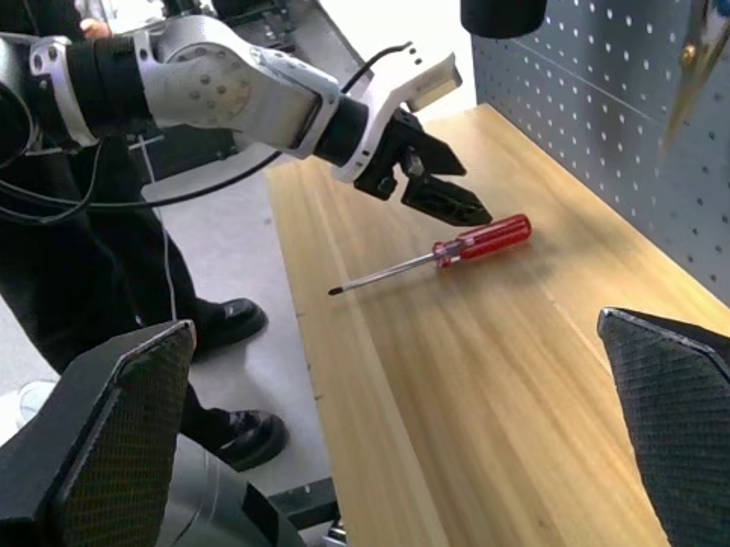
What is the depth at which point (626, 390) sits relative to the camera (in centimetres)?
9.7

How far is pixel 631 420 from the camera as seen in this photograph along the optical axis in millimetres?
96

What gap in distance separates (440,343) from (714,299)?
18.7cm

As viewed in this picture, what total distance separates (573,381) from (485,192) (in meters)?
0.25

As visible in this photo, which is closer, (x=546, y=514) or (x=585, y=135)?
(x=546, y=514)

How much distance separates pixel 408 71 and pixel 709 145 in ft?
0.65

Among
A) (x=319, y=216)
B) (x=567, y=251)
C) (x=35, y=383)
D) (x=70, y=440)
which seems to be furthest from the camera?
(x=319, y=216)

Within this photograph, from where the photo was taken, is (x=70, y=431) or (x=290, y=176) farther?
(x=290, y=176)

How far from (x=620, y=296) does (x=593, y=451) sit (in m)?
0.14

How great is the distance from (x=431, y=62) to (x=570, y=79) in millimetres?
182

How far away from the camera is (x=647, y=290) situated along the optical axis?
16.96 inches

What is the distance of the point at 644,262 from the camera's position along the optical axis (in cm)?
45.8

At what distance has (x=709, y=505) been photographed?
75 millimetres

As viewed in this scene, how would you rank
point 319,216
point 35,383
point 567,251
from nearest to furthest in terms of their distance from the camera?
point 35,383, point 567,251, point 319,216

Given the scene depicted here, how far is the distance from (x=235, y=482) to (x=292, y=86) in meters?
0.31

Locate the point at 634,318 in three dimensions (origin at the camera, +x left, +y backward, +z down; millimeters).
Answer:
(-42, -96, 7)

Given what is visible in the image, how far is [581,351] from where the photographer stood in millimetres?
398

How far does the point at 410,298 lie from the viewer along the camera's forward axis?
18.64 inches

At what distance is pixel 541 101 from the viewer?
60.1 cm

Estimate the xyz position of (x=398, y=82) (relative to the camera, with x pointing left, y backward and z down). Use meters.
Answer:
(-0.022, -0.411, -0.130)

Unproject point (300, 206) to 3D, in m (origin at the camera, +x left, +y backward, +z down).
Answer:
(0.069, -0.627, -0.070)

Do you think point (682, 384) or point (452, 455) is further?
point (452, 455)

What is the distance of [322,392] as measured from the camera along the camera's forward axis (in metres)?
0.41
